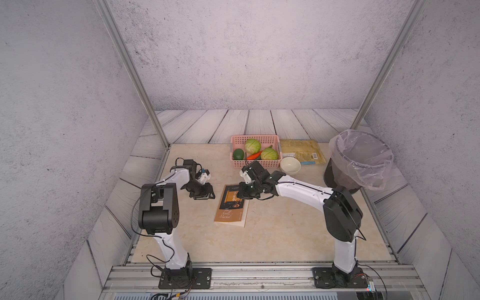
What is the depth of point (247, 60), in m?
0.881
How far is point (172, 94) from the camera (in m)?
1.005
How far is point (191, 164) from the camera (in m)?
0.839
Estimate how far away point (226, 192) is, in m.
0.989
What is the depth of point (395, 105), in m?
0.853
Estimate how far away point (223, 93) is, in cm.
100.5
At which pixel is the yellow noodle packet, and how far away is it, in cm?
(308, 151), 116.3 cm
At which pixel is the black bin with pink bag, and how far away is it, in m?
(358, 158), 0.958 m
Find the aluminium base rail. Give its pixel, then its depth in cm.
(397, 283), 72.8 cm
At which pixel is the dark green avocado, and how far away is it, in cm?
(238, 154), 112.6 cm
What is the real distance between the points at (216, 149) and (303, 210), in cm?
63.7
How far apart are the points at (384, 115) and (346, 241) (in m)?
0.726
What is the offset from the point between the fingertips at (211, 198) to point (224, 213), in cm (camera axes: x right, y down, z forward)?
6.8, 6.5, -4.5
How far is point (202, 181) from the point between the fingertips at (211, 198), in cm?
11.5
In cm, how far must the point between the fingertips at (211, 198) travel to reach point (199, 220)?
11.6
